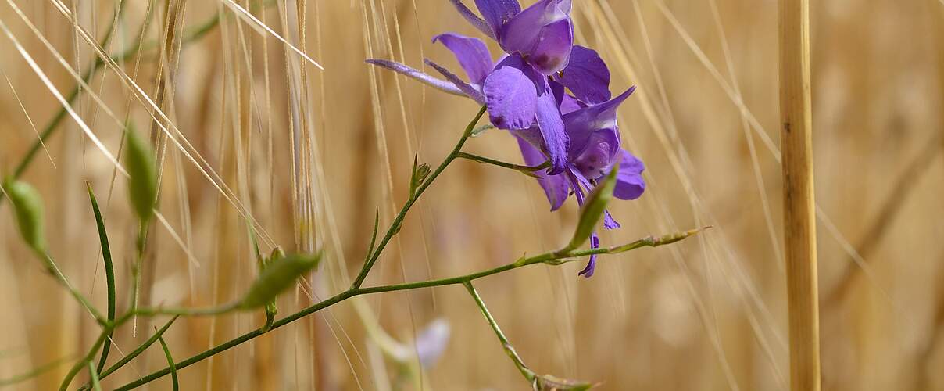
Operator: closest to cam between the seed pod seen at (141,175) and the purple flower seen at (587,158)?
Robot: It's the seed pod.
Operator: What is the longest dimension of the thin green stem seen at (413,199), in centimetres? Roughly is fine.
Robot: It's 3 cm long.
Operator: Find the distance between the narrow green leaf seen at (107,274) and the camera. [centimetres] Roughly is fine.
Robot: Looks like 18 cm.
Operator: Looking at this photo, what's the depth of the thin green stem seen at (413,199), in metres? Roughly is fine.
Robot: Approximately 0.20 m.
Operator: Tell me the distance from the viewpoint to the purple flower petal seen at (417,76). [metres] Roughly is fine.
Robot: Roughly 0.20 m from the viewpoint.
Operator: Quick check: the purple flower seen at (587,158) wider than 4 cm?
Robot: no
